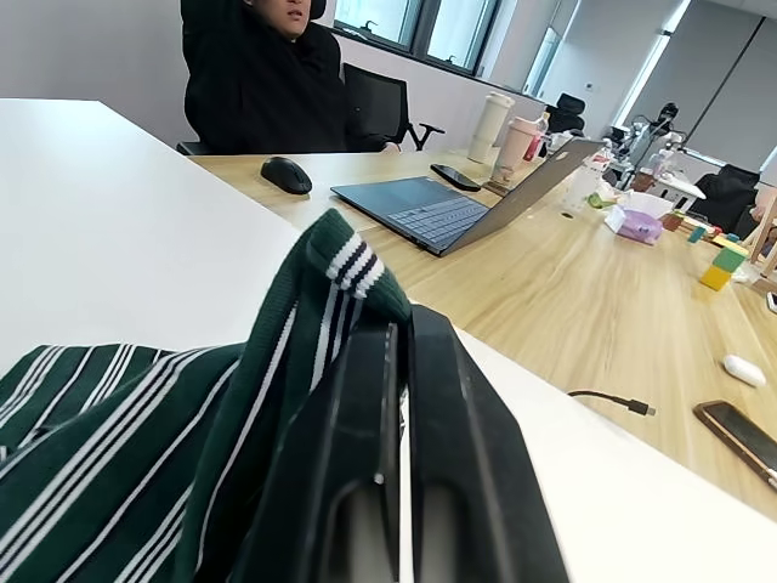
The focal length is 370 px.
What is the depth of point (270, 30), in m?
0.923
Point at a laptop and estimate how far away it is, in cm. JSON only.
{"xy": [441, 219], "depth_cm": 68.8}
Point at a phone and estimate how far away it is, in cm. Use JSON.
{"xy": [724, 419], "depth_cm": 41.5}
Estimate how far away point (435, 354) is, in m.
0.075
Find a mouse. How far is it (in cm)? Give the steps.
Pixel: (284, 173)
Opposite edges: (280, 188), (295, 163)
Span in pixels = sqrt((295 - 280)^2 + (188 - 163)^2) = 29 px
Physical span ≈ 5.1 cm
Distance from the camera = focal length * physical span / span in pixels = 370 * 5.1 / 29 = 65.1 cm
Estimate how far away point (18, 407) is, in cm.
19.9
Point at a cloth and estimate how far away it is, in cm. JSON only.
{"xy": [81, 473], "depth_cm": 17.0}
